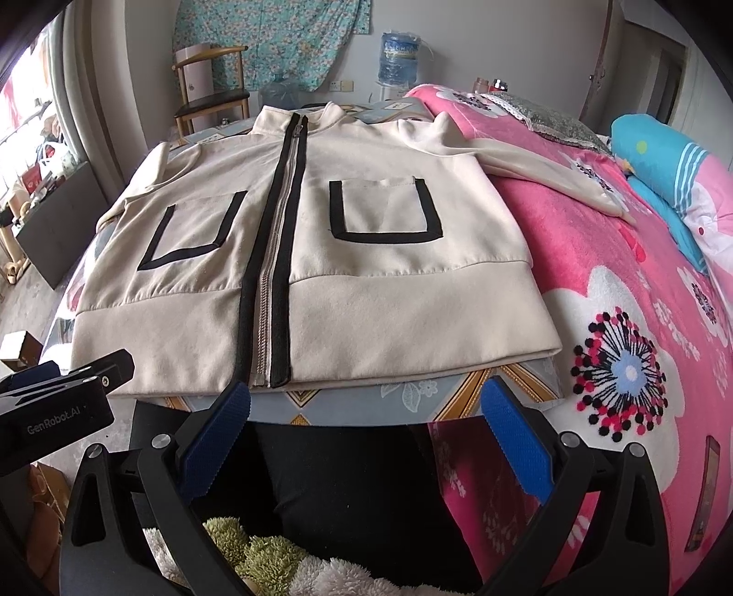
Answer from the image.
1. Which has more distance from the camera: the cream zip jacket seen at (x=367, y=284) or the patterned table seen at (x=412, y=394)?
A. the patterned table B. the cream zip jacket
B
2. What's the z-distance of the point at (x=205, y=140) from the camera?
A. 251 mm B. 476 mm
B
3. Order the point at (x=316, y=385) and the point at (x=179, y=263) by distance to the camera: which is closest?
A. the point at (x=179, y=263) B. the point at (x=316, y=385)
B
